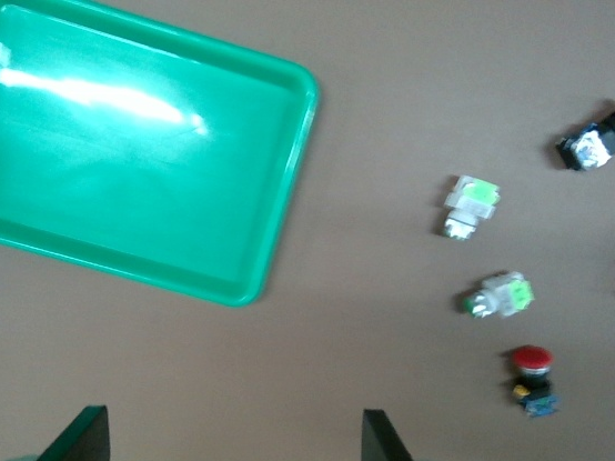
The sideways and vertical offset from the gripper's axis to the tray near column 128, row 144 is 0.131 m to the left and 0.168 m up.
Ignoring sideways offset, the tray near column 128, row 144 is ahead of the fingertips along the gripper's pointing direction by 0.299 m.
